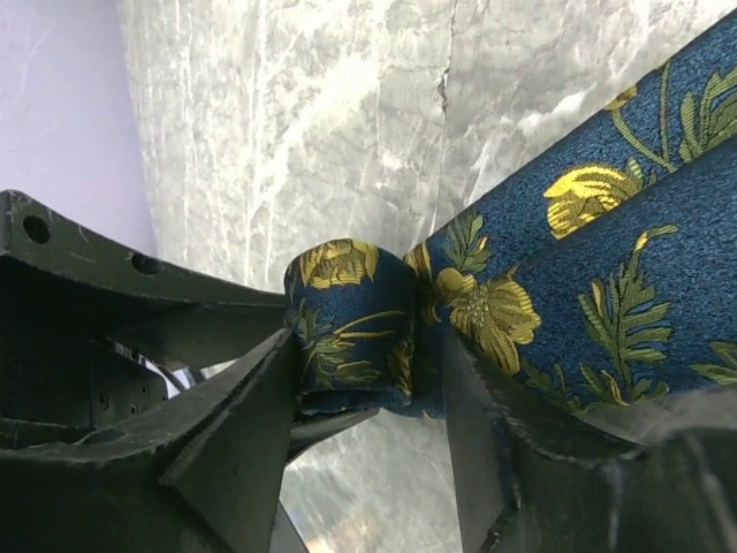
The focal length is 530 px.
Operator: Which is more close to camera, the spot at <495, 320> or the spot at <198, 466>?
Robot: spot at <198, 466>
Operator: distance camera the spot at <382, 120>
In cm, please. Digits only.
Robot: 16.8
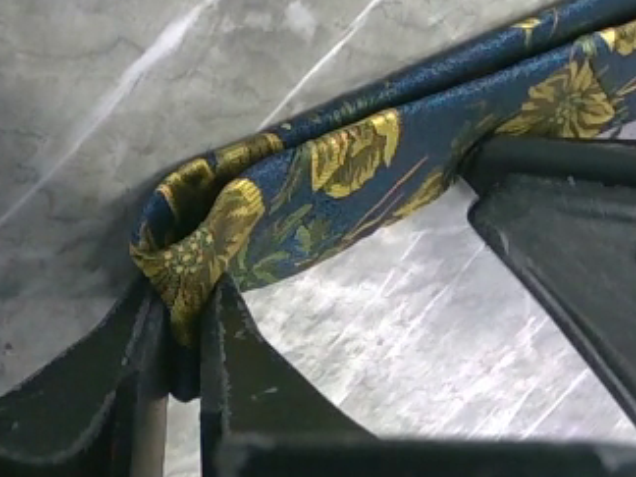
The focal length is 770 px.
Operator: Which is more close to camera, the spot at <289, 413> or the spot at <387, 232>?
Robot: spot at <289, 413>
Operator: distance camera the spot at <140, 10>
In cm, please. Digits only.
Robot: 11.6
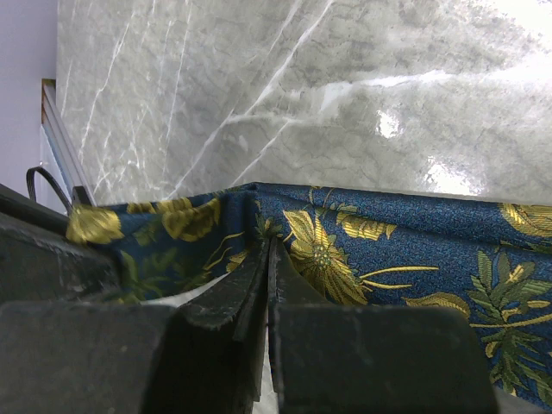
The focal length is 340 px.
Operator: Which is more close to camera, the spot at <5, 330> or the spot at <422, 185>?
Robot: spot at <5, 330>
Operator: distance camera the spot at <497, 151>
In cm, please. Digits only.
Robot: 8.8
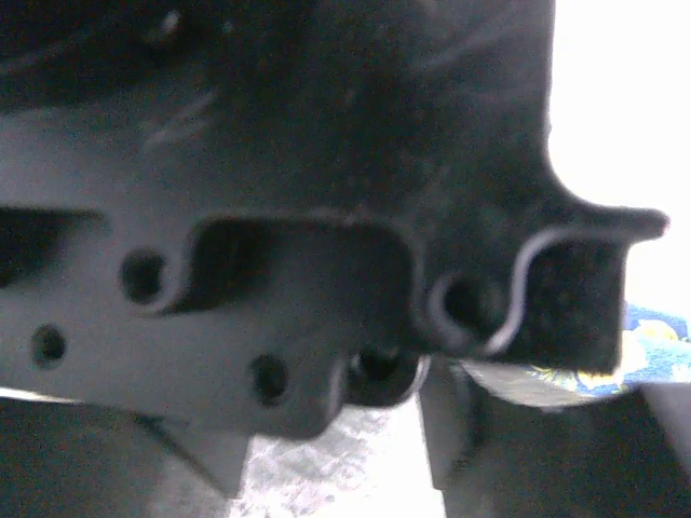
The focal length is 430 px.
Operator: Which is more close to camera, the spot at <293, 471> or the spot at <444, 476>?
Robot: spot at <444, 476>
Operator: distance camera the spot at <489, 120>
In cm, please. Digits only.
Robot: 2.5
